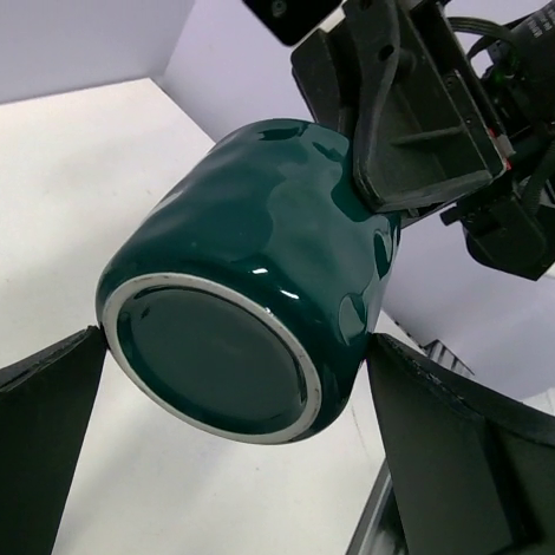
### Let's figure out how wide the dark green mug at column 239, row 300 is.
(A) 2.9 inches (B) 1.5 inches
A

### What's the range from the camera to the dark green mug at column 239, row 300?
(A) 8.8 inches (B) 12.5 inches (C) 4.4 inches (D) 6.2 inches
C

